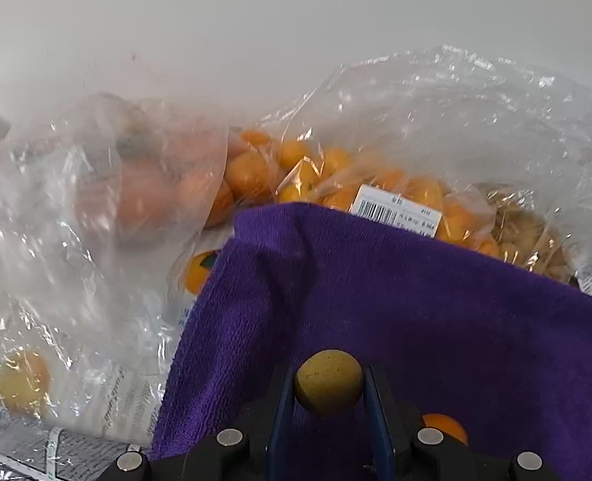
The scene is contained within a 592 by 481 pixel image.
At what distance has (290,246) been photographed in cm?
16.9

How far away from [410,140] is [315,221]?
0.10 m

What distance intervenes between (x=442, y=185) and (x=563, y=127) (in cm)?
10.3

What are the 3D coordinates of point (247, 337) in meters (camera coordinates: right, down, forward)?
(-0.020, 0.038, 0.128)

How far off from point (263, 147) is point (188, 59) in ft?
0.40

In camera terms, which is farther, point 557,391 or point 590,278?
point 590,278

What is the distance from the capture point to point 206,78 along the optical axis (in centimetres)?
26.9

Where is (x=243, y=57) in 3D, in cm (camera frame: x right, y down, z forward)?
(-4.8, -16.0, 25.5)

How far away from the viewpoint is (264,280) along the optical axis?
0.474ft

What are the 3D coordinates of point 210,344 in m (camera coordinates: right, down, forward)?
(-0.034, 0.040, 0.123)

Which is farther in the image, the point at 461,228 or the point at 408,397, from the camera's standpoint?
the point at 461,228

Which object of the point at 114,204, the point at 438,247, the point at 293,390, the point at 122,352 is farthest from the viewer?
the point at 438,247

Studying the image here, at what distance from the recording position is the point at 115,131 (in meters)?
0.18

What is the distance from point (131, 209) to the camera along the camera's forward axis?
0.16m

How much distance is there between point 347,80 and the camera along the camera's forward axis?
205 millimetres

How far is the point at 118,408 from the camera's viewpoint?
0.421 feet

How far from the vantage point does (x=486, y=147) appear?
0.742ft

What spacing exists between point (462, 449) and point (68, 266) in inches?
7.27

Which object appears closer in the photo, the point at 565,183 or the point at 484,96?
the point at 484,96

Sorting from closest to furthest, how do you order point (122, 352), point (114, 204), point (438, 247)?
point (122, 352) < point (114, 204) < point (438, 247)

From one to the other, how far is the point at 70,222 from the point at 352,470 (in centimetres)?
18.6

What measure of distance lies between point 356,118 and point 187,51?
0.17 meters

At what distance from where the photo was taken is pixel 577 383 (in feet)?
0.49
